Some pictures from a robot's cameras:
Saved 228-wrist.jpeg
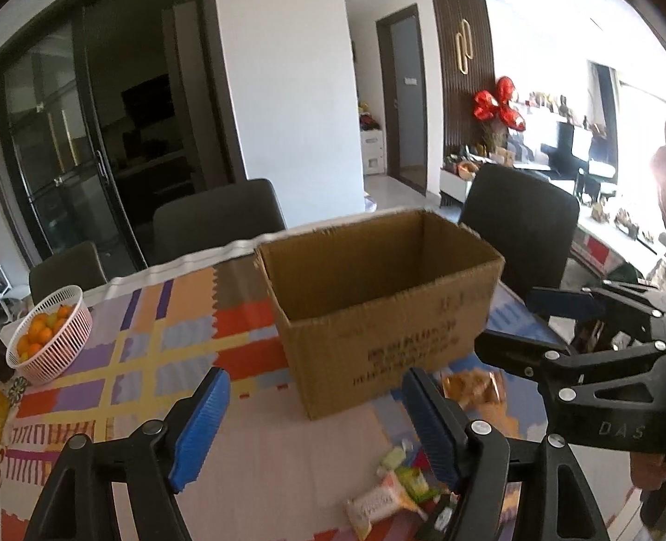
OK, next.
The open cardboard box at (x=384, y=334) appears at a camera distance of 24cm.
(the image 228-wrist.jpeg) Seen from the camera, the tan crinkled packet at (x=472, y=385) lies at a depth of 26cm.
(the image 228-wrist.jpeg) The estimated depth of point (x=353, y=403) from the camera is 29cm.
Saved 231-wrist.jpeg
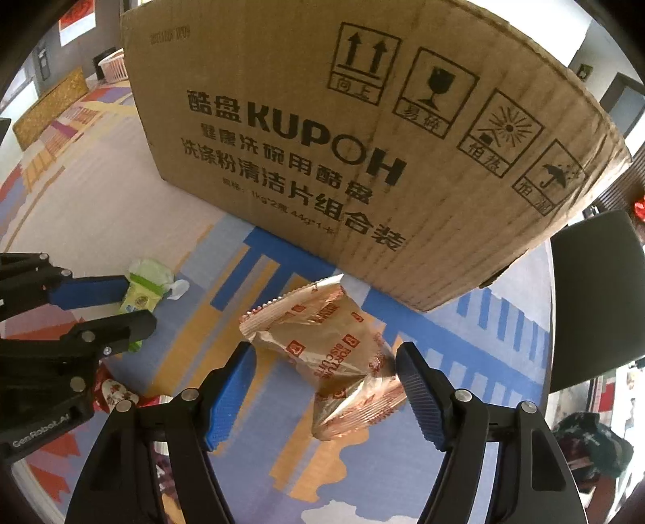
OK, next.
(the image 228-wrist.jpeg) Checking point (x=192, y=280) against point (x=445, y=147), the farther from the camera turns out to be point (x=445, y=147).
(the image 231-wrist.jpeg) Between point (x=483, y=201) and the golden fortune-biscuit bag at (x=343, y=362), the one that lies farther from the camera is the golden fortune-biscuit bag at (x=343, y=362).
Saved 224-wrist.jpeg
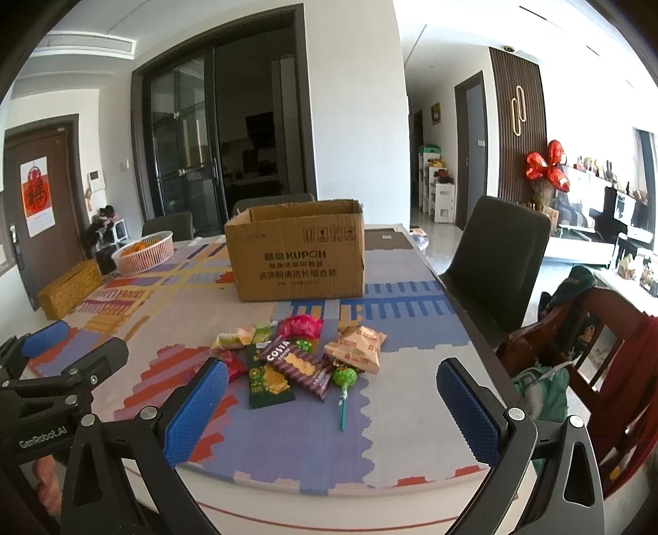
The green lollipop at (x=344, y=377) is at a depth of 27cm.
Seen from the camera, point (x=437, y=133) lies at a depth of 349cm.
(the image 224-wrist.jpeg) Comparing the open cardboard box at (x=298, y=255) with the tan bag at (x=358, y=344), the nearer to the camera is the tan bag.
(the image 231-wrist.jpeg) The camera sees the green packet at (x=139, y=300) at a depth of 12cm.
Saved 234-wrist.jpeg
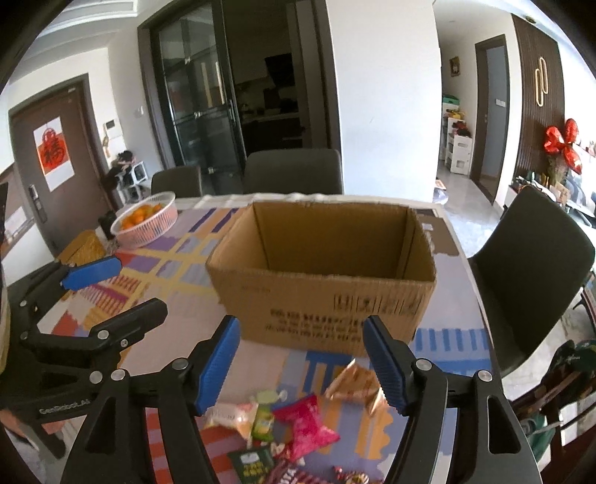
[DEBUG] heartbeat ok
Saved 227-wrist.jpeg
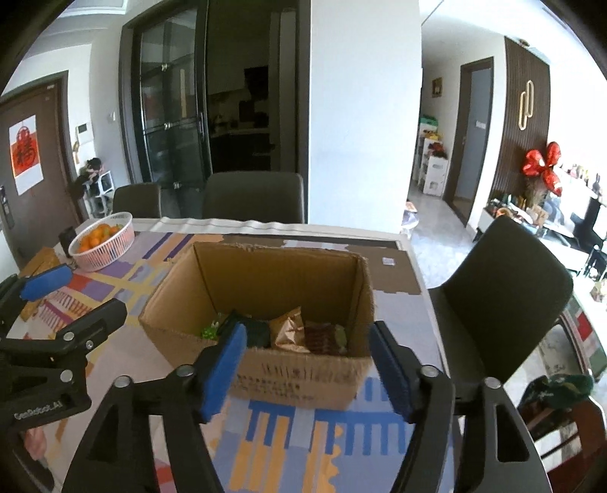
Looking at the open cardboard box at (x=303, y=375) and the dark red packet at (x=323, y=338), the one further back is the dark red packet.
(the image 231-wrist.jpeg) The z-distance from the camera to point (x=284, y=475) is 10cm.
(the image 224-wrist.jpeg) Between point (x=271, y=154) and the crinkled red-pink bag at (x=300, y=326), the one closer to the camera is the crinkled red-pink bag at (x=300, y=326).
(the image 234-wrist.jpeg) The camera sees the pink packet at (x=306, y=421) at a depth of 20cm.
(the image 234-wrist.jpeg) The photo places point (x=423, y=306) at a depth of 19cm.
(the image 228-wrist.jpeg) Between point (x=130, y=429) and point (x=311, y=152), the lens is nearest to point (x=130, y=429).
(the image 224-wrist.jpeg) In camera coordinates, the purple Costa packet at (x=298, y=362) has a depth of 28cm.
